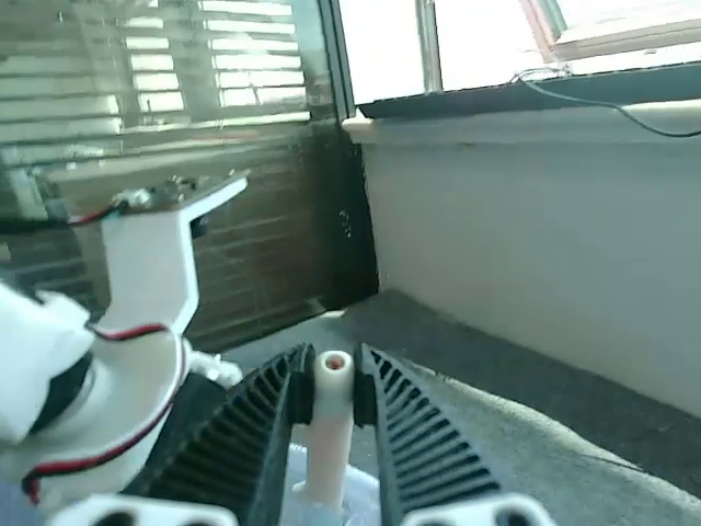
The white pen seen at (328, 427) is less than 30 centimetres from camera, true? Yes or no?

Yes.

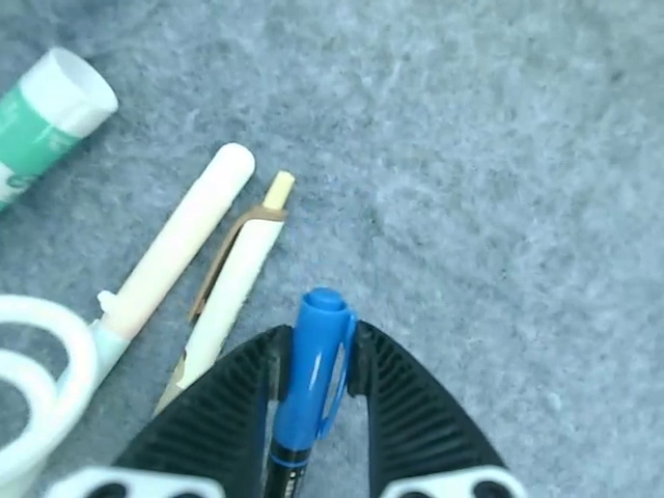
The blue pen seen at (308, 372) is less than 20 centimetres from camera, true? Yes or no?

Yes.

